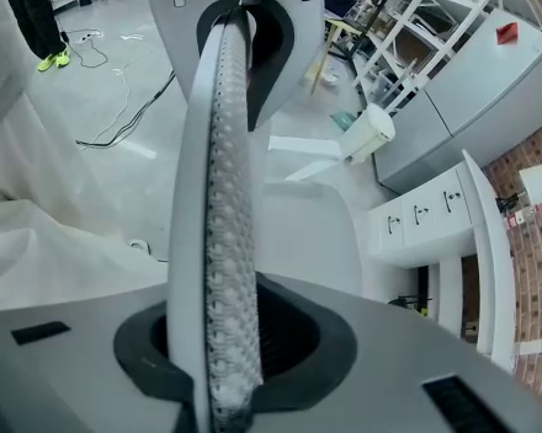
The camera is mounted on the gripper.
the surface at (x=324, y=71) z distance from camera (meters) ... 1.51
more distant: the surface at (x=123, y=121) or the surface at (x=377, y=155) ... surface at (x=377, y=155)
distance the surface at (x=355, y=176) to the surface at (x=345, y=89) (meters) ... 1.30
depth at the surface at (x=355, y=176) (meters) ... 1.36
distance from the surface at (x=324, y=71) to the surface at (x=377, y=155) (meters) ... 0.99
deeper of the surface at (x=122, y=62) and the surface at (x=345, y=89) ... surface at (x=345, y=89)
the surface at (x=144, y=23) depth (from camera) (meters) ... 1.06
